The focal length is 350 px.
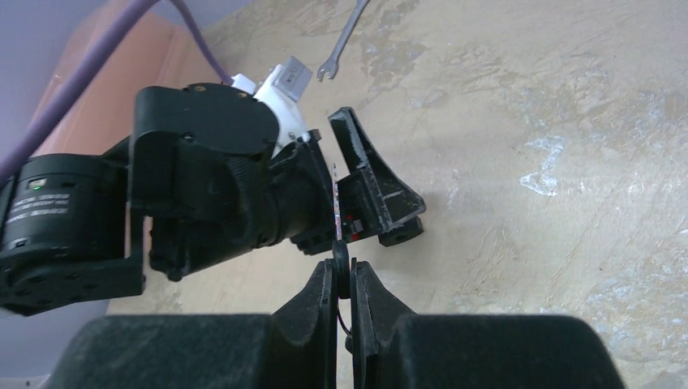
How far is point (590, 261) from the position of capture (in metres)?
0.279

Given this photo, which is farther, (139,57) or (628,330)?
(139,57)

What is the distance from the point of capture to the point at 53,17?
65.6 centimetres

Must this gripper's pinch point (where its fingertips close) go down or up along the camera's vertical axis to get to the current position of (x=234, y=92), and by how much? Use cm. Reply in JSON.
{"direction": "up", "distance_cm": 8.3}

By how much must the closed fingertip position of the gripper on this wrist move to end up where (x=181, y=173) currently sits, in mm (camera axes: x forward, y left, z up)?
(26, 82, 39)

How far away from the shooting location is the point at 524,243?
31.0cm

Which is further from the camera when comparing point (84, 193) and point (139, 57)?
point (139, 57)

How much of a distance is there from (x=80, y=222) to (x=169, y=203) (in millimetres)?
43

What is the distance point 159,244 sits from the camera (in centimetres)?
20.9

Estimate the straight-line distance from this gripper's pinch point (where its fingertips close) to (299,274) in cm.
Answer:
30.7

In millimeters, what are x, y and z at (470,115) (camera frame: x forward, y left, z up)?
(380, -129, 91)

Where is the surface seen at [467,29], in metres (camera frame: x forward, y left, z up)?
(0.418, -0.140, 0.203)

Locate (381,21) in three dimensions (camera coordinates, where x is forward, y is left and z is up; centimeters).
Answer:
(50.7, -4.5, 25.7)

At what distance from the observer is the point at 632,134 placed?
29.0 centimetres

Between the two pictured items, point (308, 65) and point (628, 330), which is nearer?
point (628, 330)

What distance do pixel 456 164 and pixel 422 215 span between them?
0.065 metres

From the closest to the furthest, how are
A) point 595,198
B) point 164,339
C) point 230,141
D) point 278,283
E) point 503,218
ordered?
point 164,339 < point 230,141 < point 595,198 < point 503,218 < point 278,283

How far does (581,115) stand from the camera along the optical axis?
317 millimetres

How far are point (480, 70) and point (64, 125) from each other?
56.6 cm

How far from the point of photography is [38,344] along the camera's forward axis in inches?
25.22

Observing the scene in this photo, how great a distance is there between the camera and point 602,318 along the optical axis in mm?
263

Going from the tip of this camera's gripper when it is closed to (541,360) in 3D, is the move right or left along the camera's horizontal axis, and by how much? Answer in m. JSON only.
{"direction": "right", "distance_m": 0.019}

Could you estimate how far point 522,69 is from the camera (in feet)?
1.192

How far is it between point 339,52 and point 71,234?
0.451 meters

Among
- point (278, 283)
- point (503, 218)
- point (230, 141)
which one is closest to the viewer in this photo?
point (230, 141)

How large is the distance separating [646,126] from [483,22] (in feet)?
0.688

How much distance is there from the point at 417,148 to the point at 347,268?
29.8 centimetres
